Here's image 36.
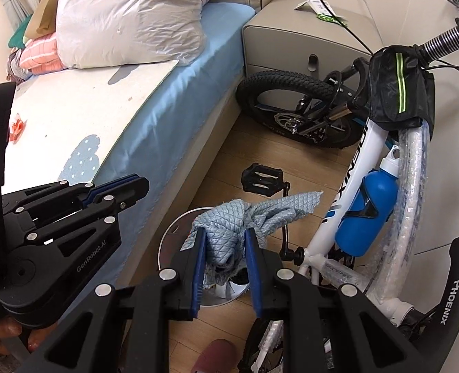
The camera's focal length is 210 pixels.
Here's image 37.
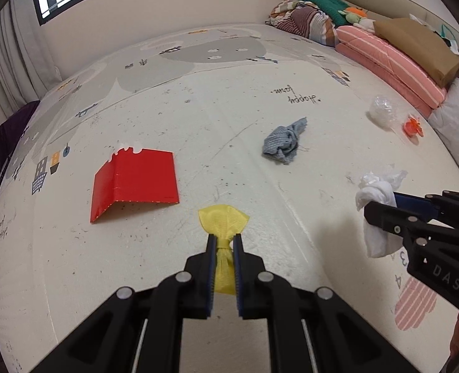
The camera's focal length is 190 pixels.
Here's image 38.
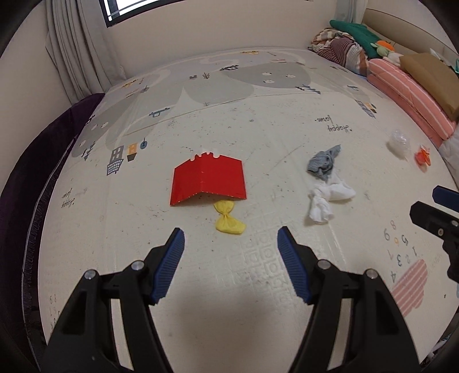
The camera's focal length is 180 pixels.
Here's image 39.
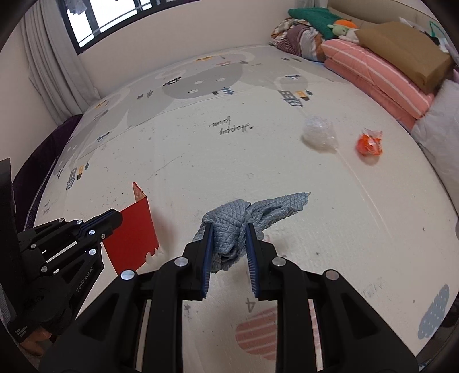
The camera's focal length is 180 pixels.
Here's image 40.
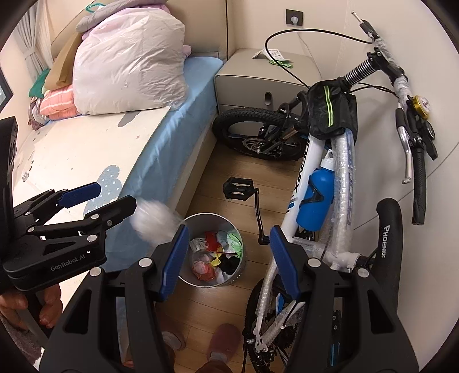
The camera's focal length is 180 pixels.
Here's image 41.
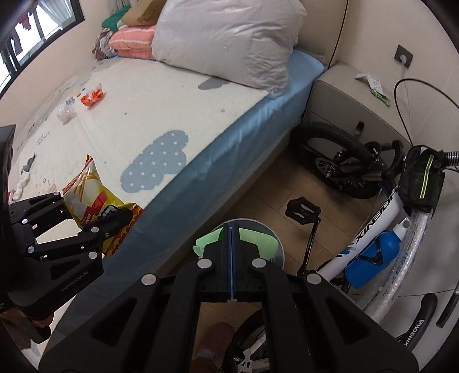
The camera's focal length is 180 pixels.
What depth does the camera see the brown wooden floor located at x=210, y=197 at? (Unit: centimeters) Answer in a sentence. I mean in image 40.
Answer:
It's about 85.9 cm away.
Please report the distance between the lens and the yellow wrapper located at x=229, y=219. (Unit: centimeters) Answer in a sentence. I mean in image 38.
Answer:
I'd estimate 28.3 cm.
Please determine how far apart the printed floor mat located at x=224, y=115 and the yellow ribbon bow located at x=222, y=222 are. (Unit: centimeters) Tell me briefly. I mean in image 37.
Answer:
About 25.1 cm.
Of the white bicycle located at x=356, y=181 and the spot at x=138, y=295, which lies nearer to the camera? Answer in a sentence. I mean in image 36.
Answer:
The spot at x=138, y=295 is closer.
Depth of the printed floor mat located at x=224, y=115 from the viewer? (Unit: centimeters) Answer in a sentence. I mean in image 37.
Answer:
I'd estimate 32.2 cm.
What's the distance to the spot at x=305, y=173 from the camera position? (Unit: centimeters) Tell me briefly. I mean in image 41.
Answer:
Around 83.6 cm.
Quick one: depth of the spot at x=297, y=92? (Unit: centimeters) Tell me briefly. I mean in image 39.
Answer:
Approximately 49.7 cm.
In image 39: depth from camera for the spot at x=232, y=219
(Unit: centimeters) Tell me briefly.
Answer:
Somewhere near 12.1 cm.
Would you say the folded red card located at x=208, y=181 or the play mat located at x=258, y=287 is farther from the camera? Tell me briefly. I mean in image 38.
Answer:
The folded red card.
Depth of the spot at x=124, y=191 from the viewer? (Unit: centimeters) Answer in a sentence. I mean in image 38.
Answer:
The camera is 34.0 cm from the spot at x=124, y=191.
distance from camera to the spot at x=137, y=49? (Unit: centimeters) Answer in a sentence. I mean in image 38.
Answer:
The camera is 81.3 cm from the spot at x=137, y=49.
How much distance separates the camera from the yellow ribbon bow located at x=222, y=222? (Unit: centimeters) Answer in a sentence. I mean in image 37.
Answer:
The depth is 12.0 cm.
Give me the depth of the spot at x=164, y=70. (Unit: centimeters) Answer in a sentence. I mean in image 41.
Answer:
The camera is 49.6 cm from the spot at x=164, y=70.
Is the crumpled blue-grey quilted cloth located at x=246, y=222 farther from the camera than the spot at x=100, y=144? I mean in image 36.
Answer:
No
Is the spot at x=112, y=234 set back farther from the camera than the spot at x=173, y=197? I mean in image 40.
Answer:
No
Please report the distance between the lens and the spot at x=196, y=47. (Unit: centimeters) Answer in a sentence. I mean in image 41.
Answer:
I'd estimate 35.9 cm.
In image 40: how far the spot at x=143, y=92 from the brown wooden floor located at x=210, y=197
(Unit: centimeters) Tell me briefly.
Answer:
57.6 cm or so.
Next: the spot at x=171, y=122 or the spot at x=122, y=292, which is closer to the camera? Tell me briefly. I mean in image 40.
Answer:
Going with the spot at x=122, y=292.
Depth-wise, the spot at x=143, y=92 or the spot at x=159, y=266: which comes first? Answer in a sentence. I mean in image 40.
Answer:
The spot at x=159, y=266 is nearer the lens.
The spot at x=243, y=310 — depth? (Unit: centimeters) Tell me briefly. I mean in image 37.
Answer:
Around 6.2 cm.
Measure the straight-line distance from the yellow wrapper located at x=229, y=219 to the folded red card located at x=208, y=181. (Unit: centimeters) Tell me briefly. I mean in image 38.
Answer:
7.3 cm or so.
